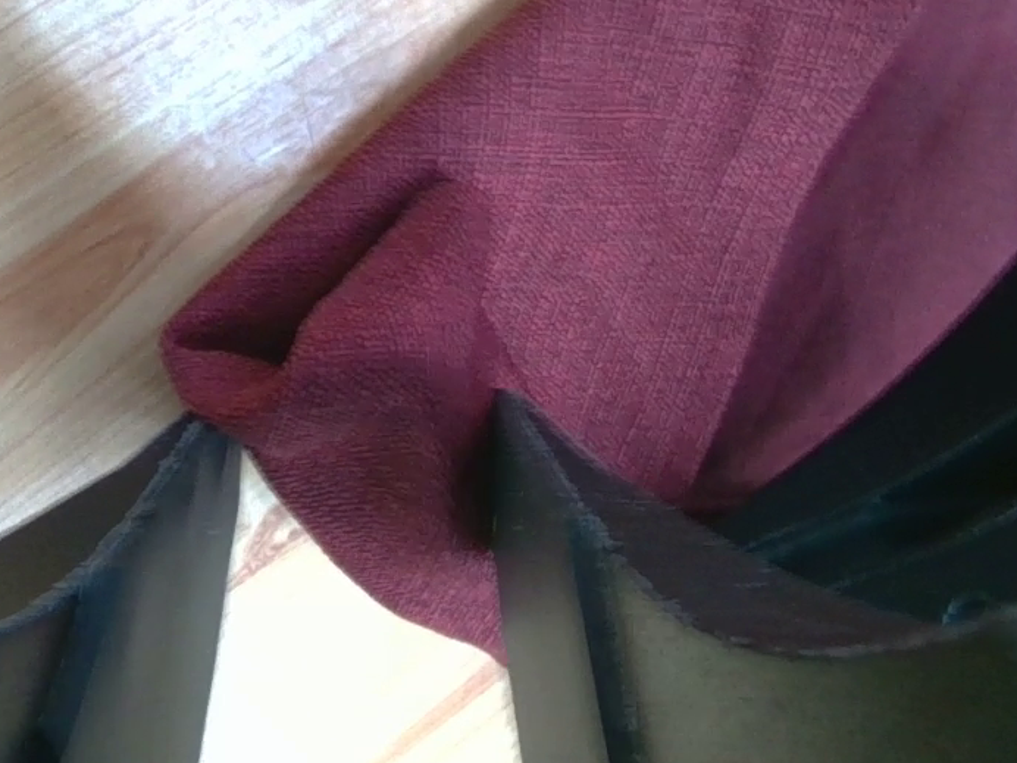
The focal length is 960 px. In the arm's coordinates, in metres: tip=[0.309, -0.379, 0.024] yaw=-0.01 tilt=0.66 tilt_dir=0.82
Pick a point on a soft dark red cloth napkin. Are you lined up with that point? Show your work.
Soft dark red cloth napkin: pixel (860, 74)
Going straight down, the gripper lands at: (363, 413)
Gap right in the image ≈ 0.101 m
Gap up in the image ≈ 0.045 m
Image right, in the arm's axes = (cos(yaw), sin(yaw)) = (cos(-0.01), sin(-0.01)) = (1.000, -0.010)
Image up, in the arm's axes = (-sin(yaw), cos(yaw)) = (0.010, 1.000)
Move = gap right × image right + gap up × image up = 0.101 × (1.000, -0.010) + 0.045 × (0.010, 1.000) = (0.101, 0.044) m
Target = tip + move = (0.309, -0.379) + (0.101, 0.044) = (0.410, -0.335) m
Distance to move = √(0.101² + 0.044²) = 0.110 m
Lined up (within 0.02 m)? 0.110 ≥ 0.02, so no
